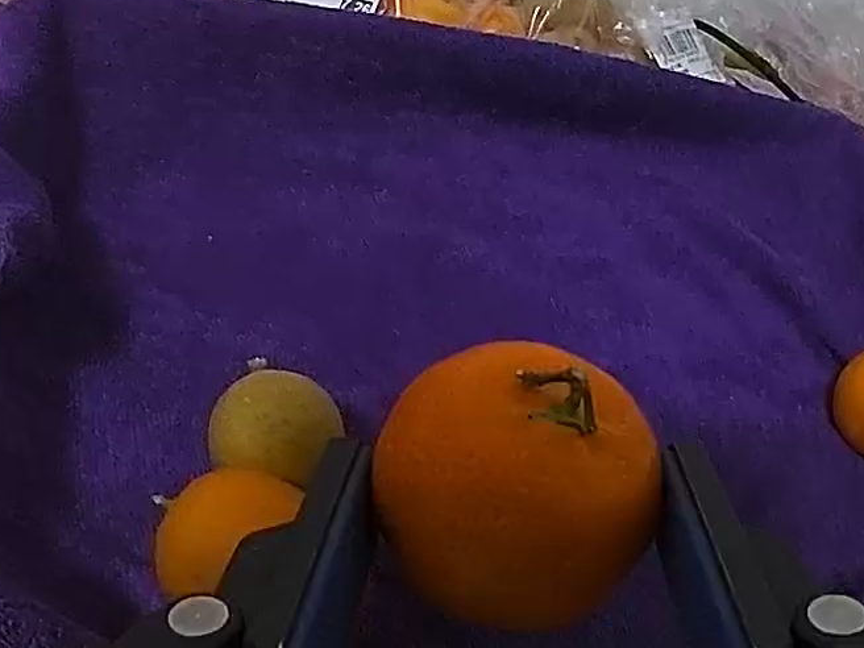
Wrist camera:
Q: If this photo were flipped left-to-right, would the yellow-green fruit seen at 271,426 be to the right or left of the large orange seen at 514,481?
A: Right.
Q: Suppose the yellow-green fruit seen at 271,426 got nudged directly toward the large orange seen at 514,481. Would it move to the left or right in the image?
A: Right.
